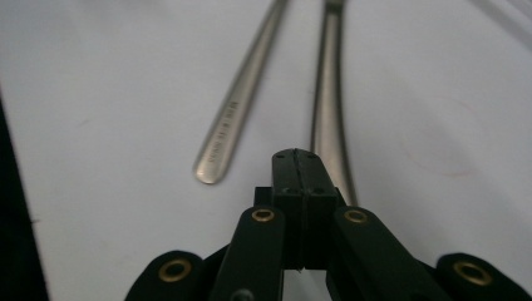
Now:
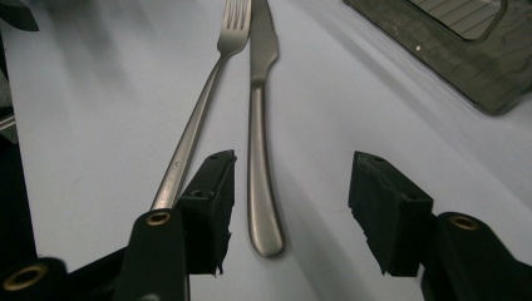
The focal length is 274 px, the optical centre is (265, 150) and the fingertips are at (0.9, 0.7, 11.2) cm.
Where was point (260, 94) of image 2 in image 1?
[338, 21]
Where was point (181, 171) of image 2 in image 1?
[239, 114]
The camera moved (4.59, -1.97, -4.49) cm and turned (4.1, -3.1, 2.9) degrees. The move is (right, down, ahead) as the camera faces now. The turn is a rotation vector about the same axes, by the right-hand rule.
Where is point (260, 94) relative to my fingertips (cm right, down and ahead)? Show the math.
In image 1: (338, 21)
Lens distortion: small
Without the rotation = (338, 21) rotated by (-4.1, 3.1, -2.9) degrees = (346, 39)
Disparity in x = 346 - 260 = 86 px
Pixels from centre = 346 - 265 = 81 px
Depth = (focal length * move right - pixels from centre * move ahead) / disparity = (274 * 4.59 - 81 * (-4.49)) / 86 = (1257.66 - (-363.69)) / 86 = 1621.35 / 86 = 18.9 cm
Right of the camera = (x - centre x) * depth / focal length = (260 - 265) * 18.9 / 274 = -0.3 cm
Down from the camera = (y - centre y) * depth / focal length = (94 - 150) * 18.9 / 274 = -3.9 cm
Offset = (right, down, depth) - fingertips = (-0.3, -3.9, 18.9) - (0.9, 0.7, 11.2) = (-1.2, -4.6, 7.7) cm
Between the fingers? no
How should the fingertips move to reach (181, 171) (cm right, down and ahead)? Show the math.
In image 1: (239, 114)
Lens distortion: small
Without the rotation = (239, 114) rotated by (-4.1, 3.1, -2.9) degrees = (253, 135)
Disparity in x = 253 - 181 = 72 px
Pixels from centre = 253 - 265 = -12 px
Depth = (focal length * move right - pixels from centre * move ahead) / disparity = (274 * 4.59 - (-12) * (-4.49)) / 72 = (1257.66 - 53.88) / 72 = 1203.78 / 72 = 16.7 cm
Right of the camera = (x - centre x) * depth / focal length = (181 - 265) * 16.7 / 274 = -5.1 cm
Down from the camera = (y - centre y) * depth / focal length = (171 - 150) * 16.7 / 274 = 1.3 cm
Offset = (right, down, depth) - fingertips = (-5.1, 1.3, 16.7) - (0.9, 0.7, 11.2) = (-6.0, 0.6, 5.5) cm
Between the fingers? no
